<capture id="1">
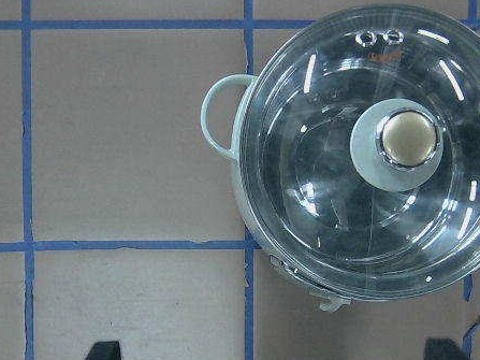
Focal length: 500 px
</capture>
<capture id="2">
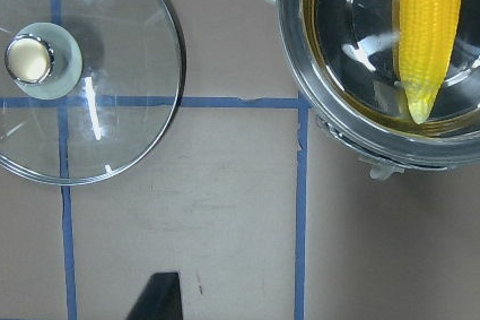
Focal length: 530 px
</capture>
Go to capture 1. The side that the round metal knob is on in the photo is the right.
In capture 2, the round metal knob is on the left.
